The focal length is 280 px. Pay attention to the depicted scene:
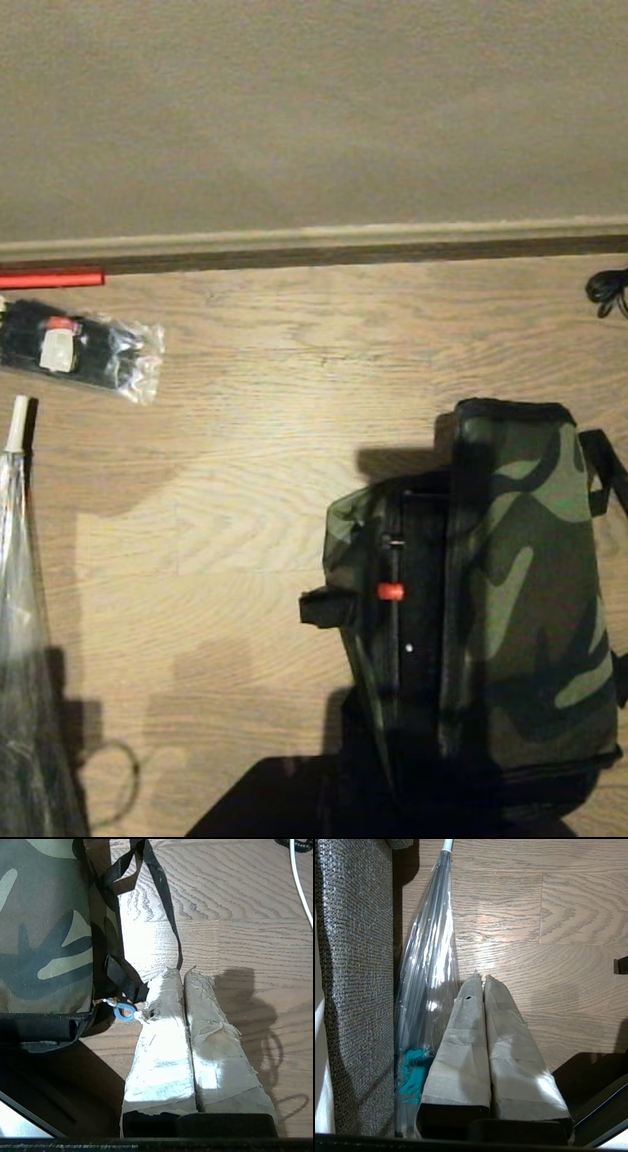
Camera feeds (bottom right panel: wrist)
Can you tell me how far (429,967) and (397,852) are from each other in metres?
0.226

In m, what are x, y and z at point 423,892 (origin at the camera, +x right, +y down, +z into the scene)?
(-0.092, -0.195, 0.530)

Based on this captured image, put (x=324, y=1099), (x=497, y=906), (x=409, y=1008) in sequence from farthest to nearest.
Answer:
(x=497, y=906) > (x=409, y=1008) > (x=324, y=1099)

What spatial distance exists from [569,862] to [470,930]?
0.732 ft

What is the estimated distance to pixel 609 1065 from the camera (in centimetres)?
58.0

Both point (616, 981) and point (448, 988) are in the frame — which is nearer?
point (448, 988)

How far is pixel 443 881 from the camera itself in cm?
51.5

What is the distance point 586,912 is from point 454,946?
0.258 meters

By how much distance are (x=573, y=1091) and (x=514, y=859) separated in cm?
47.5

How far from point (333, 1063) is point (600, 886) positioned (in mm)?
542

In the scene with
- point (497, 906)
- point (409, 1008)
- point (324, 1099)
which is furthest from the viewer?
point (497, 906)

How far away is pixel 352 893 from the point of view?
267 mm

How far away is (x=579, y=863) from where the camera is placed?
1.769ft

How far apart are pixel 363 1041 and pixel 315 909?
5.82 inches

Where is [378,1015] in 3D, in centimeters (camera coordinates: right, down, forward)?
(-12.2, 2.6, 35.9)

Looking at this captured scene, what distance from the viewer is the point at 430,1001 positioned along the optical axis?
0.492 m

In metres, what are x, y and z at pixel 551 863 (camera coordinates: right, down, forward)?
(0.147, -0.245, 0.537)

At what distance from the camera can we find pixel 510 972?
55.5 cm

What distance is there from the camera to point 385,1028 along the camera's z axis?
394 millimetres

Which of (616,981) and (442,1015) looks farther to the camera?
(616,981)

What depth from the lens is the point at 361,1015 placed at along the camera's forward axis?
0.298 meters

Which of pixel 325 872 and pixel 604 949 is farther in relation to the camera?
pixel 604 949

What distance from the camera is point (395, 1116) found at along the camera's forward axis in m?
0.487
